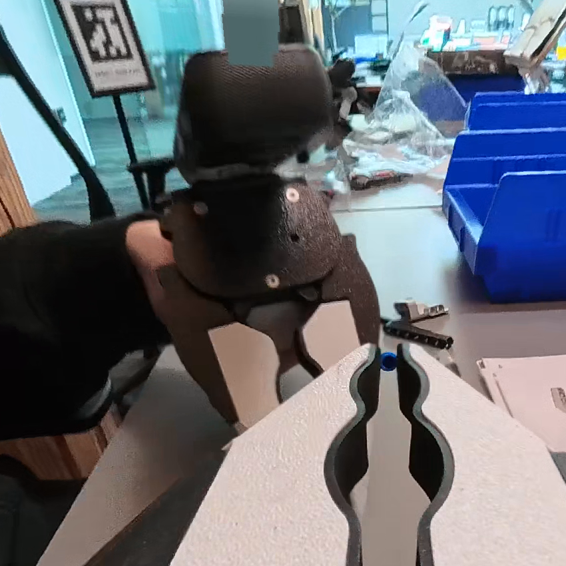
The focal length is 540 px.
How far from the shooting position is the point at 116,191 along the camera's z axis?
14.575 ft

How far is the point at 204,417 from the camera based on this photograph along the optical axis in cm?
32.4

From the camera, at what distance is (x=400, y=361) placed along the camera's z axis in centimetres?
12.0

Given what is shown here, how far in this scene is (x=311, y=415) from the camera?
0.101 m

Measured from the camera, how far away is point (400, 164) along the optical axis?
3.038 ft

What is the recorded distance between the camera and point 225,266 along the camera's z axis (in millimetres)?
241

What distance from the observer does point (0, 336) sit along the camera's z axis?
359 mm

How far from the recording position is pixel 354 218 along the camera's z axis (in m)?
0.701
